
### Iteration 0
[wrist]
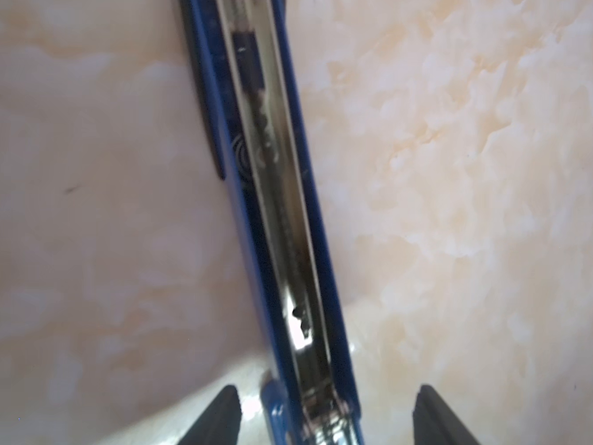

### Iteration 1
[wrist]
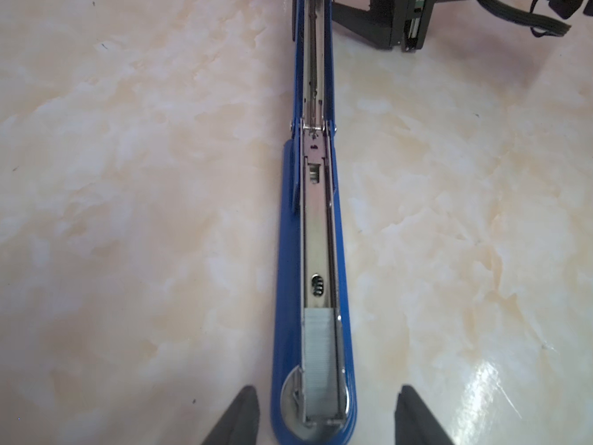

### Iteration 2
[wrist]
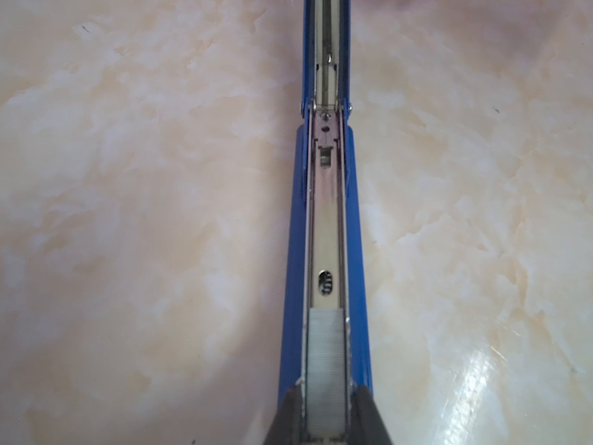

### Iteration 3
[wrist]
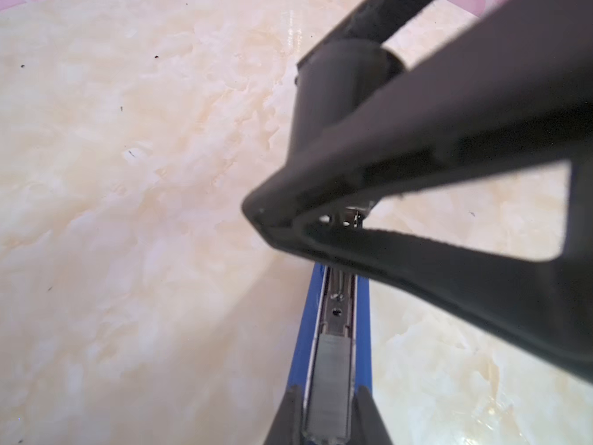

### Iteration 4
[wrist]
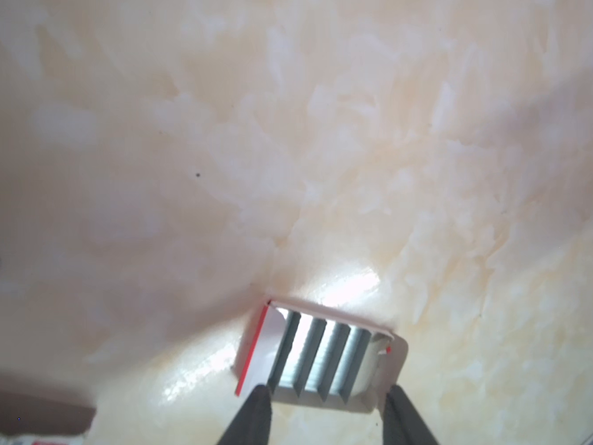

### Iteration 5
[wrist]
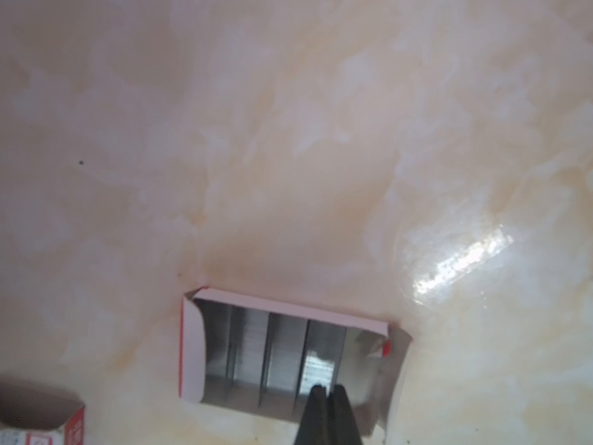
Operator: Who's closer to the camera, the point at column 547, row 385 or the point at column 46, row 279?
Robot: the point at column 547, row 385
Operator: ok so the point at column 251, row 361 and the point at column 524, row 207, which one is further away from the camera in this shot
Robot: the point at column 251, row 361
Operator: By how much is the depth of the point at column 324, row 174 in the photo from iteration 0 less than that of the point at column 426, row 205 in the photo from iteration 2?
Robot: 4.7 cm
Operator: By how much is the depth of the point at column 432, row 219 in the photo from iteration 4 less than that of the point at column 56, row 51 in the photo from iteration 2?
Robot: 4.0 cm
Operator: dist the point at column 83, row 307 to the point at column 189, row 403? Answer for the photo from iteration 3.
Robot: roughly 8.1 cm
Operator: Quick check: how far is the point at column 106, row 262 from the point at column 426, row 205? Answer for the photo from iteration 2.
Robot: roughly 16.1 cm
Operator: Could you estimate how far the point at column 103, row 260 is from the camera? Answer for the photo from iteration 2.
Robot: roughly 14.0 cm
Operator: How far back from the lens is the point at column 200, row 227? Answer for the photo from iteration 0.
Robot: roughly 10.3 cm
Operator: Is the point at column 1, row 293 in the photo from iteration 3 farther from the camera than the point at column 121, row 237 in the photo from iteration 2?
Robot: yes
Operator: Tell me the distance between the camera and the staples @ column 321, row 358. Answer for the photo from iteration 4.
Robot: roughly 14.1 cm
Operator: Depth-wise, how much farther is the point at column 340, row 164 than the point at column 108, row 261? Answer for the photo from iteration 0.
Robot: roughly 2.1 cm
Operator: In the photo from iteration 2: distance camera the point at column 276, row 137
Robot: roughly 17.5 cm
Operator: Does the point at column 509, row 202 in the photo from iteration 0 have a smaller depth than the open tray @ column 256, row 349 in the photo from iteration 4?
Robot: no
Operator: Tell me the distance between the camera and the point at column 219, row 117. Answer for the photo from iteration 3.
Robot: roughly 26.4 cm
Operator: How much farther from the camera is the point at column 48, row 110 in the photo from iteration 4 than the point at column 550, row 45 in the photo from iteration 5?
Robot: 2.7 cm
